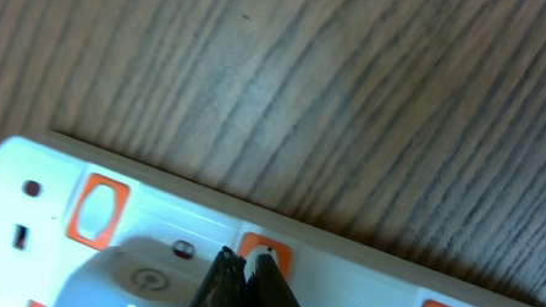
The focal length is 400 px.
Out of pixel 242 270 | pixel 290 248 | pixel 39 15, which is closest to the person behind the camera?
pixel 242 270

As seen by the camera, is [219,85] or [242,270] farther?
[219,85]

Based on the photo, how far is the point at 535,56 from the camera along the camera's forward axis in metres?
0.123

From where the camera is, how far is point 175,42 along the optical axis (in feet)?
0.454

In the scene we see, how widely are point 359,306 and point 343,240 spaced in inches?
0.85

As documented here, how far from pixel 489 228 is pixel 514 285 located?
0.020 metres

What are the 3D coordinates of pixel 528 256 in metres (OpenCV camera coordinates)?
(0.081, 0.032, 0.132)

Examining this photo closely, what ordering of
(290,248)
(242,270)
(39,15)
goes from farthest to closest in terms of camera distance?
(39,15)
(290,248)
(242,270)

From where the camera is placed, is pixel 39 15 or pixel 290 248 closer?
pixel 290 248

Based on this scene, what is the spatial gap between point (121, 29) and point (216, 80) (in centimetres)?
4.1

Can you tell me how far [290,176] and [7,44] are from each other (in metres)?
0.122

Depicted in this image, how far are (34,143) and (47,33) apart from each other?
0.150ft

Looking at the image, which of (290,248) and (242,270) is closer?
(242,270)

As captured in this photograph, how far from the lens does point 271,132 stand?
138 mm

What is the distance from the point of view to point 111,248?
0.111m

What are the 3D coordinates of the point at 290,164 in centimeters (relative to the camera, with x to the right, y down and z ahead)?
(0.6, 0.4, 13.8)

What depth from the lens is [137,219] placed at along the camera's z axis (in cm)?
12.4

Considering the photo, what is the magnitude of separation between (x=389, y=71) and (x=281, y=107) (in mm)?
37

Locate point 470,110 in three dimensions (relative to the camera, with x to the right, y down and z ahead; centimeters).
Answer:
(6.3, -1.4, 12.8)

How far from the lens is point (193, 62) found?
13.8 centimetres

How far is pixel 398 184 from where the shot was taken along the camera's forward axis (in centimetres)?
13.4

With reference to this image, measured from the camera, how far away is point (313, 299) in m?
0.120

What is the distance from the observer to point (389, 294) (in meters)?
0.118
